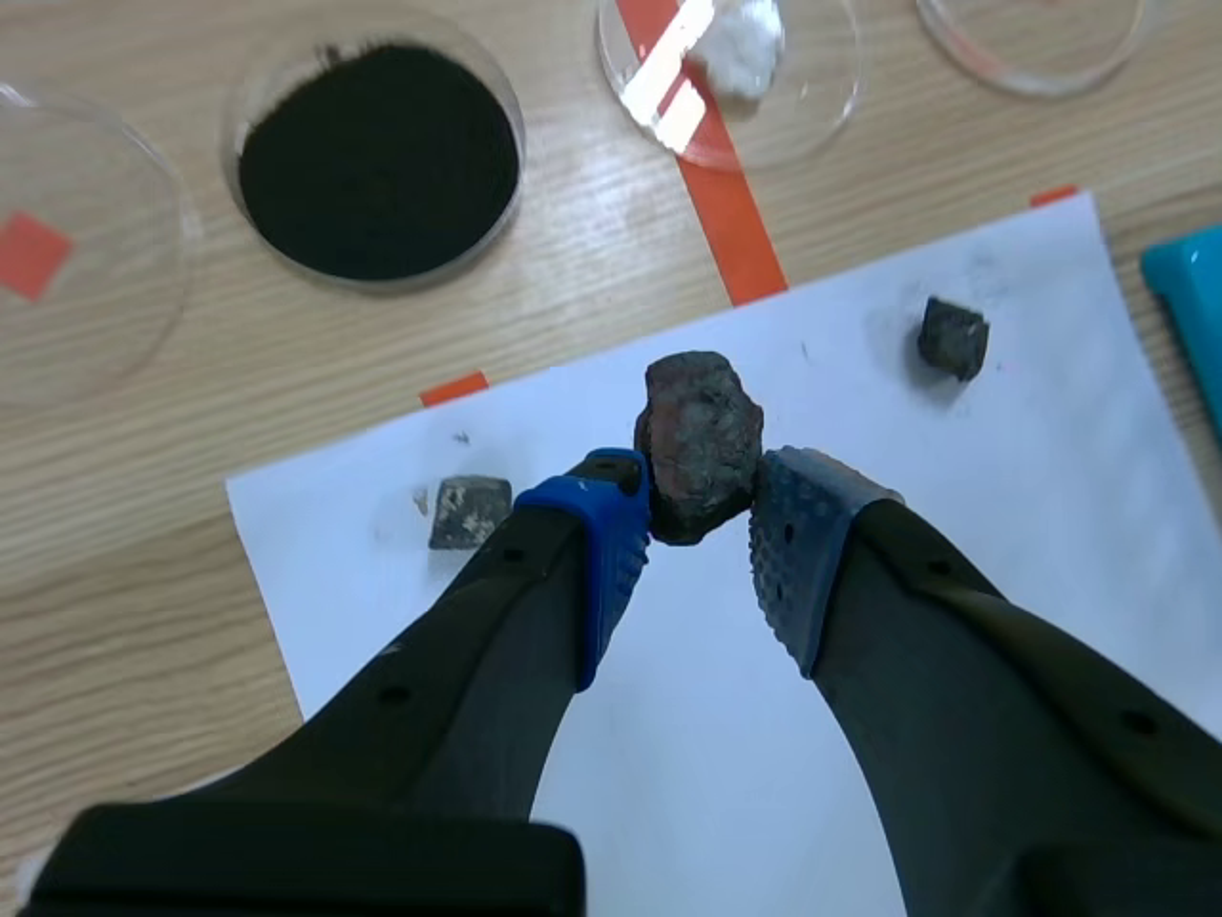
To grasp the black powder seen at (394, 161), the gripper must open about 3 in.
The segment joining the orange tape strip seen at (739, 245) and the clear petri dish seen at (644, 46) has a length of 3 in.
